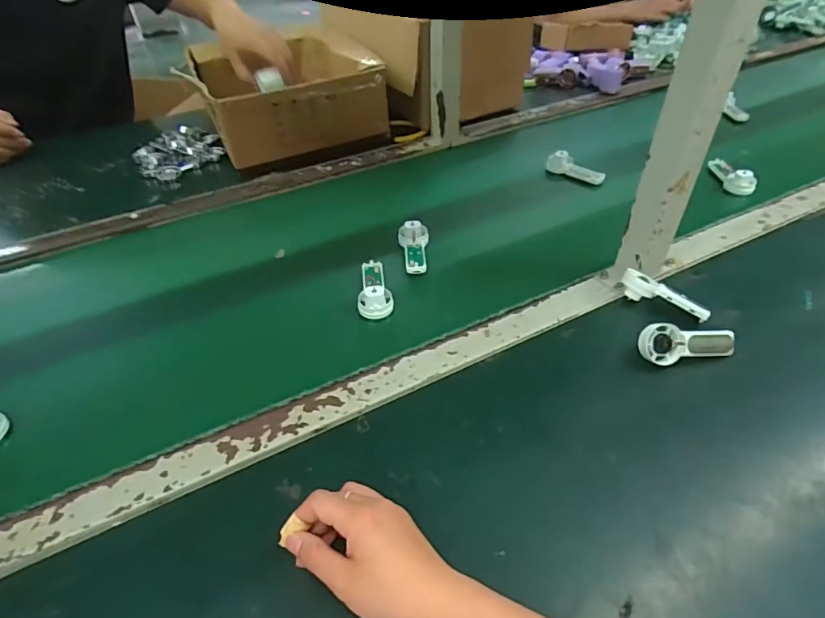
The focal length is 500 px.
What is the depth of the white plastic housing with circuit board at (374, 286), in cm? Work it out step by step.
Edges: (373, 260), (373, 320)
Real size: about 7.2 cm
Size in the image = 320 - 260 = 60 px
Distance = focal length * real size / size in the image = 500 * 7.2 / 60 = 60.0 cm
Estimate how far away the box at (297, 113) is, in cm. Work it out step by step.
Edges: (206, 109), (386, 79)
Real size: about 32.5 cm
Size in the image = sqrt((386 - 206)^2 + (109 - 79)^2) = 182 px
Distance = focal length * real size / size in the image = 500 * 32.5 / 182 = 89.3 cm
